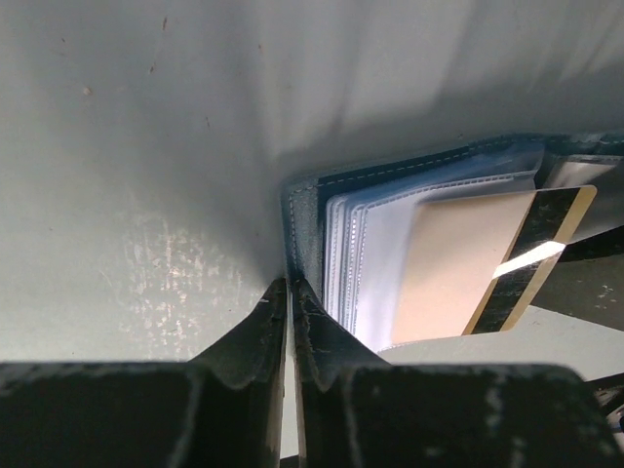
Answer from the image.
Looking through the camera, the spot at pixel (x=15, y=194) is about 9.6 centimetres away.
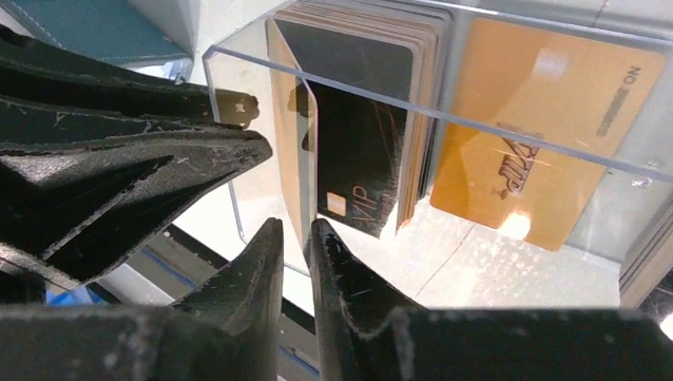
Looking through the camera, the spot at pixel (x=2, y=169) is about 11.3 centimetres away.
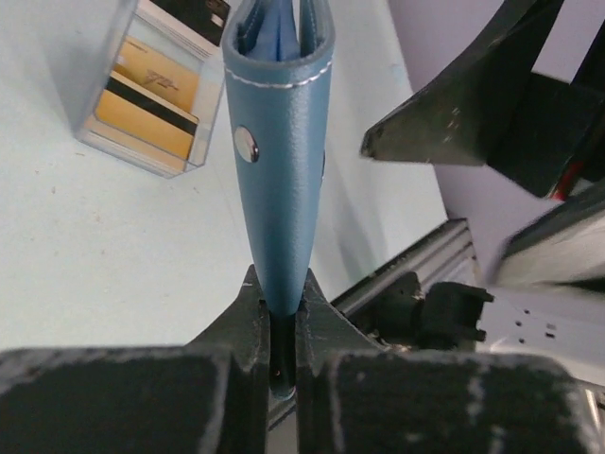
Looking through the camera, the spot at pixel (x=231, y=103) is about 6.7 centimetres away.
